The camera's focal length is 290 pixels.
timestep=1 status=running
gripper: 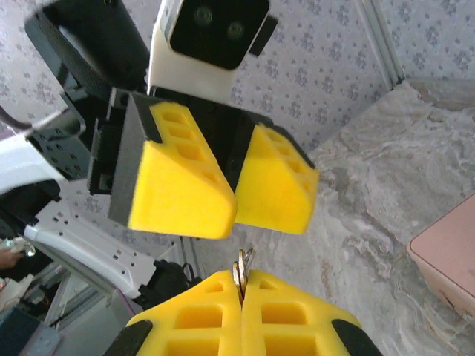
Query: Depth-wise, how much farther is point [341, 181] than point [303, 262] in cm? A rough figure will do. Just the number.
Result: 10
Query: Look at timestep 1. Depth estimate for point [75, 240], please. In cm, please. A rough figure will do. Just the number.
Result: 43
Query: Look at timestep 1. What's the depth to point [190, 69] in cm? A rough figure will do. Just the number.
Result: 14
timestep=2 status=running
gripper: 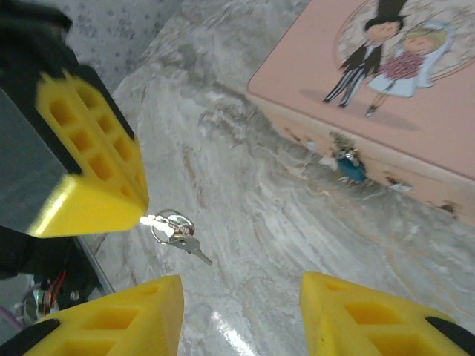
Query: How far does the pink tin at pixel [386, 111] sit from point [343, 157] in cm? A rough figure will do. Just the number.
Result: 5
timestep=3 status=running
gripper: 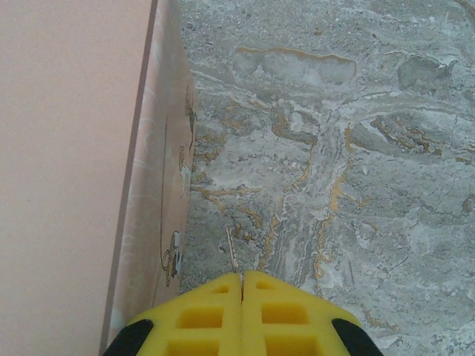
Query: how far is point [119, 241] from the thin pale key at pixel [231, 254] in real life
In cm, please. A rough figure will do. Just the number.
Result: 9
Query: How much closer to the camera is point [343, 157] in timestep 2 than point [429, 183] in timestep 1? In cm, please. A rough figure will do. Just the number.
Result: 24
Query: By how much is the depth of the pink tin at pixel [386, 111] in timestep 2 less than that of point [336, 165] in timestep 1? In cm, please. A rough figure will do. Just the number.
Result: 46
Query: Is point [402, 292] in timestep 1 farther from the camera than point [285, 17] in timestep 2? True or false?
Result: False
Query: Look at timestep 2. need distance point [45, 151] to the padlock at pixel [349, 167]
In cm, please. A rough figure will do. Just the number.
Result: 23
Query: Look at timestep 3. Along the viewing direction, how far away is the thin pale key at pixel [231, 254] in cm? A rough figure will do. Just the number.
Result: 15
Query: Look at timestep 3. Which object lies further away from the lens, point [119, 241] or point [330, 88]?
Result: point [330, 88]
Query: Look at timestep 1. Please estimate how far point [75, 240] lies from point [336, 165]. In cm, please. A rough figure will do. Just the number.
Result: 54
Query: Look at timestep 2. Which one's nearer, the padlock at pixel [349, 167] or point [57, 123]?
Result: point [57, 123]
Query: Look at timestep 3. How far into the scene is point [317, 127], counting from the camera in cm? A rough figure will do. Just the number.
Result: 16
